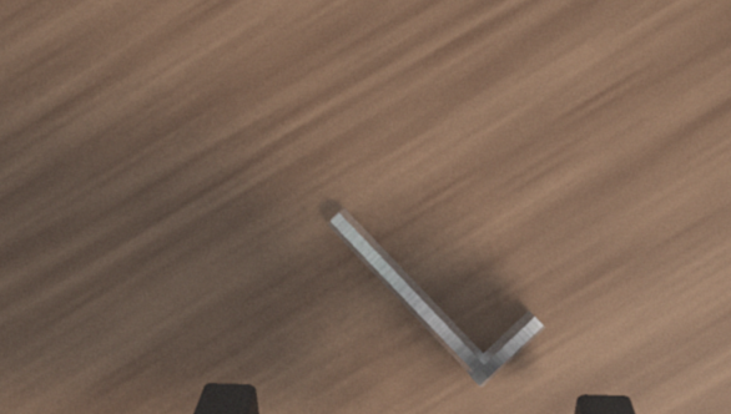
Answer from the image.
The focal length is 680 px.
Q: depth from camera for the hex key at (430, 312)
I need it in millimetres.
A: around 145 mm
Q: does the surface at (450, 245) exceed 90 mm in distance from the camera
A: yep
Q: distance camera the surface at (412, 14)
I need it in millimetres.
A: around 147 mm
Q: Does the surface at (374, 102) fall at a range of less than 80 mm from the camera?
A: nope
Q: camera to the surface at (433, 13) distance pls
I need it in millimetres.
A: around 147 mm
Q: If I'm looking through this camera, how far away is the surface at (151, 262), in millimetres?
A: around 153 mm
